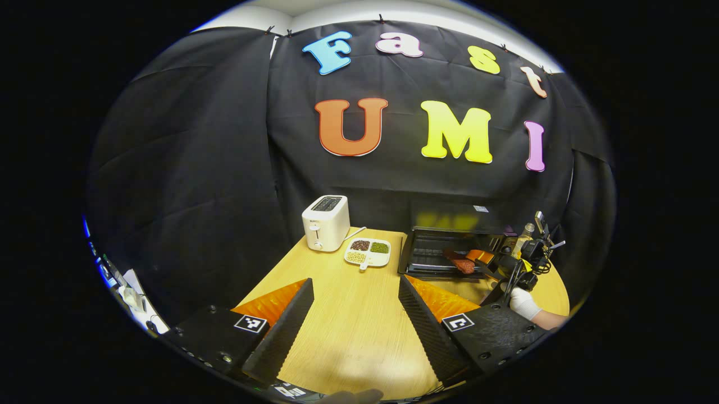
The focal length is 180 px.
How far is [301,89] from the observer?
592 mm

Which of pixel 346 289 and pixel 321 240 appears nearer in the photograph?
pixel 346 289

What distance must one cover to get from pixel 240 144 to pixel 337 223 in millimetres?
511

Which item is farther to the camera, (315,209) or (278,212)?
(278,212)

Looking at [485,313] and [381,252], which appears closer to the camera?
[485,313]

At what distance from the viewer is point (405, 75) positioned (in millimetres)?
536

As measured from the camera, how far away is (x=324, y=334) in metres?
0.29

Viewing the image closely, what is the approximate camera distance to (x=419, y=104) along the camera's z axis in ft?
1.91

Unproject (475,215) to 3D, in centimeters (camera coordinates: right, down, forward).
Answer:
(34.9, 3.2, 45.0)

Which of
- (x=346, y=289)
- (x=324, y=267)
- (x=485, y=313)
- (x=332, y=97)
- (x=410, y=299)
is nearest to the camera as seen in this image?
(x=485, y=313)

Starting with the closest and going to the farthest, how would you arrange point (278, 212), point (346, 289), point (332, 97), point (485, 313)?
point (485, 313)
point (346, 289)
point (332, 97)
point (278, 212)

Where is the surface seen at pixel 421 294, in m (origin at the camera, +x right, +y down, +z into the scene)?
(0.044, 0.071, 0.106)

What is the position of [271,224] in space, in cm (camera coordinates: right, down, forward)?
(-41.0, 9.7, 78.2)

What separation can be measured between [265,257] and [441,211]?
0.81 metres

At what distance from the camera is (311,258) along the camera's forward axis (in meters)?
0.55

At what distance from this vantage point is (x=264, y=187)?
0.70 meters

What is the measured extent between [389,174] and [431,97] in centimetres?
42.6

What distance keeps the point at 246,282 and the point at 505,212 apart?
1303 mm

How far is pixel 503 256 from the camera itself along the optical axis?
34.9cm

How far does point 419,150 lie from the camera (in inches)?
25.67

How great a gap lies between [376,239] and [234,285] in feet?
2.29

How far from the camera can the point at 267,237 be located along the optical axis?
0.77 metres

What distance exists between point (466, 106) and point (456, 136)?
0.17 metres
